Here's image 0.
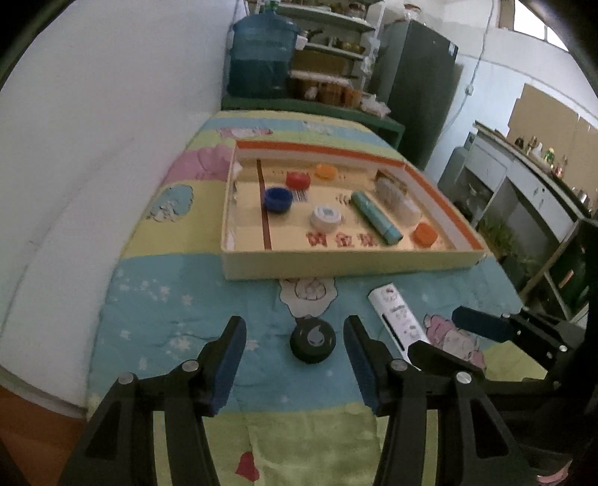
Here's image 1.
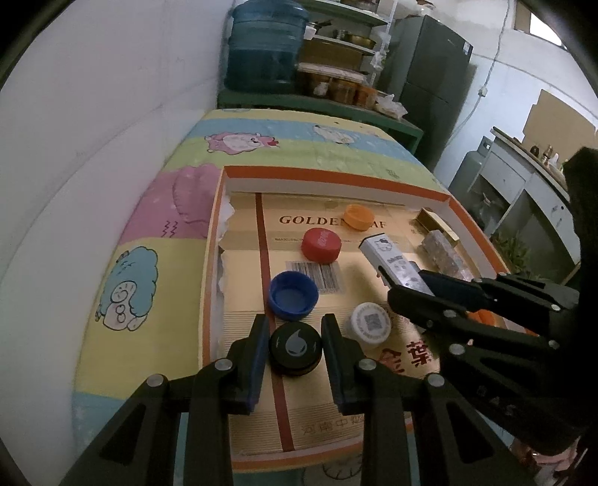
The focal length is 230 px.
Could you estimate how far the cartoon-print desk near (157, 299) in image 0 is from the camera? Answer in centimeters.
The camera is 14.9 centimetres from the cartoon-print desk near (157, 299) in image 0.

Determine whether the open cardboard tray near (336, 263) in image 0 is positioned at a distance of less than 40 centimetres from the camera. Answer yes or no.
yes

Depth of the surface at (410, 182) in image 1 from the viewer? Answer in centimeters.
About 33.7 centimetres.

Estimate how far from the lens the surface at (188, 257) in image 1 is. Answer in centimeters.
16.4 centimetres.

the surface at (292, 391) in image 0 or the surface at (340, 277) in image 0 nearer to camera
That's the surface at (292, 391) in image 0.

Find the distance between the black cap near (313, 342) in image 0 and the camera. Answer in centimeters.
14.0 centimetres, roughly.

